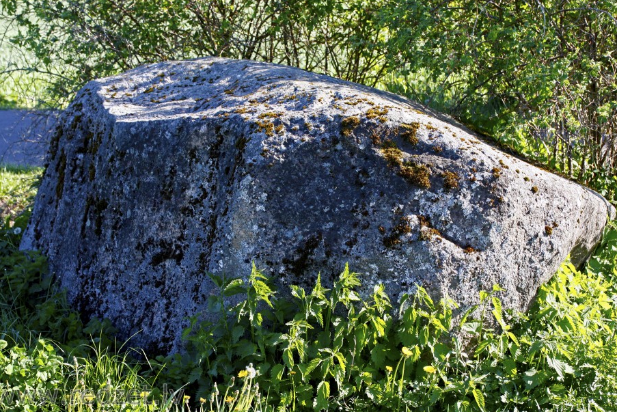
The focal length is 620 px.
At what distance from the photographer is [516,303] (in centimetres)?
301

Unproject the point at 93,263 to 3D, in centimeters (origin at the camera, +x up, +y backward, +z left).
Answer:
(-33, -356, 122)

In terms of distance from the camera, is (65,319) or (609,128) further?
(609,128)

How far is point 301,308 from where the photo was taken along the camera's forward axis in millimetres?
2812

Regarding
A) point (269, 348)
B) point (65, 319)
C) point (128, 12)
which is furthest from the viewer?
point (128, 12)

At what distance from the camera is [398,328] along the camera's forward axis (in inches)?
111

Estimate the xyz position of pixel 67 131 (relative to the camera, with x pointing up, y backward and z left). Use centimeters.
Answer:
(49, -412, 158)

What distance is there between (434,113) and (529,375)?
1823 mm

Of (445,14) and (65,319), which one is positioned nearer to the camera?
(65,319)

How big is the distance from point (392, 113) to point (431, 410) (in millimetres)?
1477

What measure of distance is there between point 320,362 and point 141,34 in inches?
157

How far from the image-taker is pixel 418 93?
5.13 meters

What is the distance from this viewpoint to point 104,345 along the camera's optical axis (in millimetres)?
3239

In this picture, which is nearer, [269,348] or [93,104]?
[269,348]

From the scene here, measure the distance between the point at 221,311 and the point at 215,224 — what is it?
45cm

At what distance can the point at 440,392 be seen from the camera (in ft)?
8.69

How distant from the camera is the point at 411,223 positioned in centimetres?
294

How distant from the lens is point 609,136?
179 inches

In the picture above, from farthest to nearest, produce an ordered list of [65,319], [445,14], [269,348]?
1. [445,14]
2. [65,319]
3. [269,348]

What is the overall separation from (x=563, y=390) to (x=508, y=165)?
108 cm

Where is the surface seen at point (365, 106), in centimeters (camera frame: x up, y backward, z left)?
(53, -328, -30)

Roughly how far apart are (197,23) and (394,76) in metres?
1.96

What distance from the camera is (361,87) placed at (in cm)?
386
